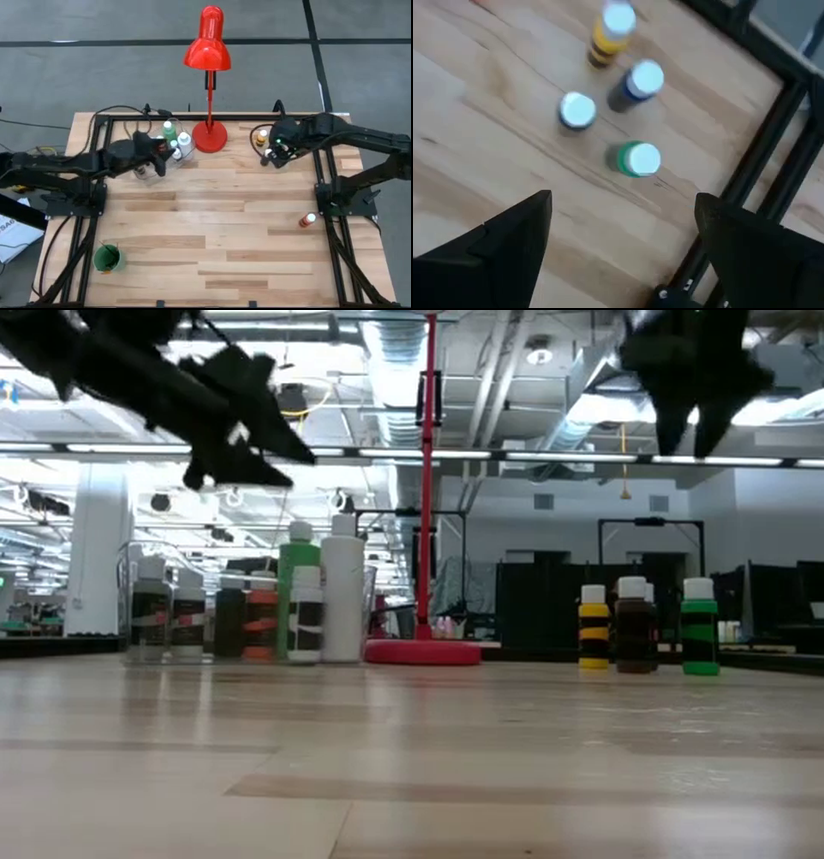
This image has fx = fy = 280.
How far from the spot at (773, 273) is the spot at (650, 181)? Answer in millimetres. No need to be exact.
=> 270 mm
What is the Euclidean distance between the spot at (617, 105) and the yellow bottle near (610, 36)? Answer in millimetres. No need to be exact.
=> 94 mm
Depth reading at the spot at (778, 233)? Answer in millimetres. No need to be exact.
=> 74 mm
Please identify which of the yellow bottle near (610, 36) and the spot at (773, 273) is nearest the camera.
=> the spot at (773, 273)
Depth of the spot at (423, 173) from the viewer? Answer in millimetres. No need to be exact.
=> 280 mm
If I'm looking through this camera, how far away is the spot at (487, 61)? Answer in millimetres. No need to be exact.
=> 296 mm
